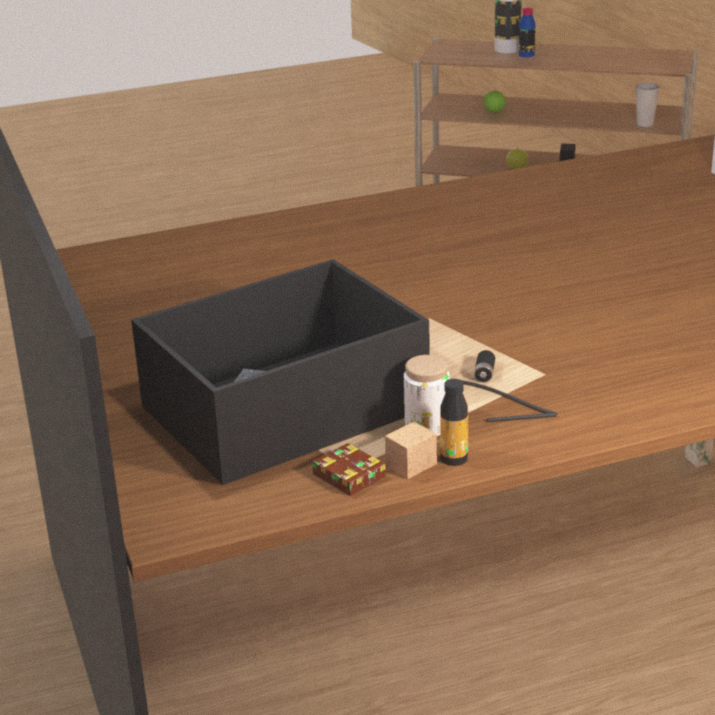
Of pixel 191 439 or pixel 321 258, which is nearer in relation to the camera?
pixel 191 439

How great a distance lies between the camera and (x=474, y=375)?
2436 millimetres

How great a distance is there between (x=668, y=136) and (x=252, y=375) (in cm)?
325.3

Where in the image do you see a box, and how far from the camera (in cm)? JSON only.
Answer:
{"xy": [411, 450], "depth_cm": 216.3}

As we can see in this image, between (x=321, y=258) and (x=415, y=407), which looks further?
(x=321, y=258)

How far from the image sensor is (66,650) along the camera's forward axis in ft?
10.071

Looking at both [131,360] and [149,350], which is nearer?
[149,350]

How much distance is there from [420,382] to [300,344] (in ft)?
1.213

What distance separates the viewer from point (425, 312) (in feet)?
8.823

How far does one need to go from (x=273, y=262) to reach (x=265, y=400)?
798 millimetres

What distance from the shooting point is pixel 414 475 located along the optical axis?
7.184 ft

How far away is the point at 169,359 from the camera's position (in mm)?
2227

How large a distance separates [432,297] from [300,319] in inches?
13.56

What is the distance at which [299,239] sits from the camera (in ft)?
9.883

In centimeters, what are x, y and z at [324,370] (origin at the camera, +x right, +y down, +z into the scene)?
(-5.3, 2.0, 220.6)

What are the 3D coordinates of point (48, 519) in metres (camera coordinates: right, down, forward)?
(-0.716, 0.375, 3.212)

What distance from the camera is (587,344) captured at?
2.552 m

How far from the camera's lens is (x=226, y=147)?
19.217 feet
